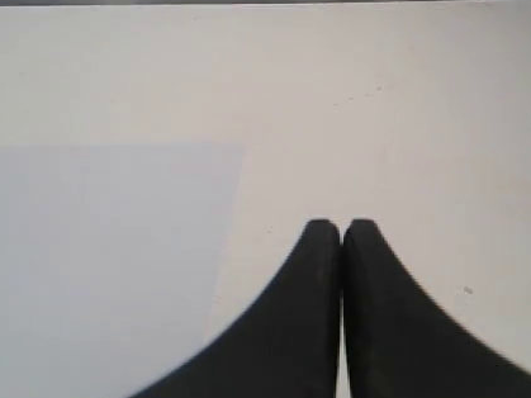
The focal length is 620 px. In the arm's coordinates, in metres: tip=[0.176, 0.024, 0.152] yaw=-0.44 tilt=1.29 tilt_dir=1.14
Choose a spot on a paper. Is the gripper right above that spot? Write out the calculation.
Paper: at (69, 268)
Where the gripper would land: below the image
Gap right in the image ≈ -0.151 m
Gap up in the image ≈ 0.166 m
Image right, in the arm's axes = (cos(yaw), sin(yaw)) = (cos(-0.44), sin(-0.44)) = (0.905, -0.426)
Image up, in the arm's axes = (-sin(yaw), cos(yaw)) = (0.426, 0.905)
Move = gap right * image right + gap up * image up = -0.151 * (0.905, -0.426) + 0.166 * (0.426, 0.905) = (-0.066, 0.215) m
Goal = tip + move = (0.176, 0.024) + (-0.066, 0.215) = (0.110, 0.239) m
Length of the move = sqrt((-0.066)^2 + 0.215^2) = 0.225 m
Lined up (within 0.02 m)? 0.225 >= 0.02, so no
